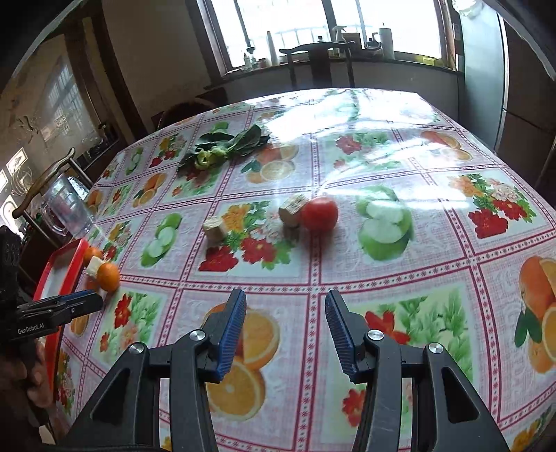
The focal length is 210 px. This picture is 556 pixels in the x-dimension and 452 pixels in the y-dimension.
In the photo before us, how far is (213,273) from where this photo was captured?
0.614 feet

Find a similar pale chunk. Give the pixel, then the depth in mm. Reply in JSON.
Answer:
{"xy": [293, 210], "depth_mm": 190}

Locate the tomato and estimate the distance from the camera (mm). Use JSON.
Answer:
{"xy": [319, 212], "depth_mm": 176}

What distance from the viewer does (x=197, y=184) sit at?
30.1 centimetres

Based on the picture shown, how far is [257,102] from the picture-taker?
39.6 centimetres

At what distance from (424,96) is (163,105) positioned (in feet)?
6.721

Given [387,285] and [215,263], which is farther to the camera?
[215,263]

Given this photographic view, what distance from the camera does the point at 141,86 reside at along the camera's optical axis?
115.7 cm

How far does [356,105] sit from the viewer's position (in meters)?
0.317

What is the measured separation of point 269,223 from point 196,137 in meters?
0.315

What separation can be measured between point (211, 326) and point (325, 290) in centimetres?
9.3

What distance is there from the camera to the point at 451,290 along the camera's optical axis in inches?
4.29

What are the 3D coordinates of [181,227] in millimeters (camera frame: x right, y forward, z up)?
(-125, 244, 15)

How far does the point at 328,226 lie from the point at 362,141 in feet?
0.541

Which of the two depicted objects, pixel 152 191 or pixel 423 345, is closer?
pixel 423 345

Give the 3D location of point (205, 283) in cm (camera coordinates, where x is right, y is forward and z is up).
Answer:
(-7.0, 18.2, -4.0)

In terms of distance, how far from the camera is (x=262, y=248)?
19.4 centimetres

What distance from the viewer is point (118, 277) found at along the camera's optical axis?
199mm

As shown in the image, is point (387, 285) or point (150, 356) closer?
point (150, 356)
